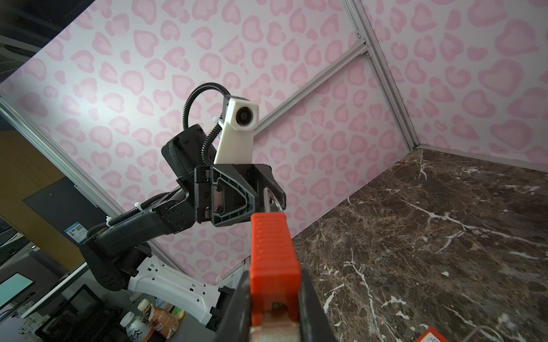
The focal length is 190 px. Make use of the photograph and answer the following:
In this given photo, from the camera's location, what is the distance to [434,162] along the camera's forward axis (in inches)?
23.30

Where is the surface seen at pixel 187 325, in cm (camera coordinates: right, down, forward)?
(-31.2, 52.7, 69.9)

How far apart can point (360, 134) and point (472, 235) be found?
0.438 m

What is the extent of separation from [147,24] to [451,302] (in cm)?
96.9

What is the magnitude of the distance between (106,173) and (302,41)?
795mm

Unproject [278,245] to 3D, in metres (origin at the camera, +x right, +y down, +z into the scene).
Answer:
(0.003, 0.031, 0.088)

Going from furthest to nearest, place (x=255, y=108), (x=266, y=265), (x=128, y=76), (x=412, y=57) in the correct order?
(x=128, y=76), (x=412, y=57), (x=255, y=108), (x=266, y=265)

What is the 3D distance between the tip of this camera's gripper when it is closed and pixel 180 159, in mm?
243

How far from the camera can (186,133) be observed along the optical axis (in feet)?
0.913

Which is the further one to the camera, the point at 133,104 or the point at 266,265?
the point at 133,104

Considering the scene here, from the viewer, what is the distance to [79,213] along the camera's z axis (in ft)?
2.392

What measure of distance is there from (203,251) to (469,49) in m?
0.975

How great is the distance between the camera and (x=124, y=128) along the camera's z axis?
64.5 cm

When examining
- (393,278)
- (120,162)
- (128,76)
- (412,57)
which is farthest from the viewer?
(120,162)

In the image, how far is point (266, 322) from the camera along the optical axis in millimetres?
76

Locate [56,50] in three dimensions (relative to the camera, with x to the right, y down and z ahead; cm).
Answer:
(-64.8, -34.2, 57.6)

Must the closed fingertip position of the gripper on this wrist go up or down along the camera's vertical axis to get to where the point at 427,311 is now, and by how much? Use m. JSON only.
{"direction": "down", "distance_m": 0.179}

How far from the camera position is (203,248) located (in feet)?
2.553

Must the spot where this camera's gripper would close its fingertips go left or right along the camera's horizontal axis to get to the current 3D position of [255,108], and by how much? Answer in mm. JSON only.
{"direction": "left", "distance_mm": 20}

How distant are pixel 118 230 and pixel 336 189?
2.277 feet

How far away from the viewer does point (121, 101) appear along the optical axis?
2.054ft

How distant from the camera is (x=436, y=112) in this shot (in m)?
0.584

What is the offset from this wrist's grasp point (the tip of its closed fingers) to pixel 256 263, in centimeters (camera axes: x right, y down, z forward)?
(-0.5, -1.5, -1.6)

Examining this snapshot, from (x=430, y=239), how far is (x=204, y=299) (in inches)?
20.67

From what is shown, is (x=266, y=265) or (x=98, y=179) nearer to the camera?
(x=266, y=265)

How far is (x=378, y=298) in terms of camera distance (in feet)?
1.305

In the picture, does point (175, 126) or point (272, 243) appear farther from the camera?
point (175, 126)
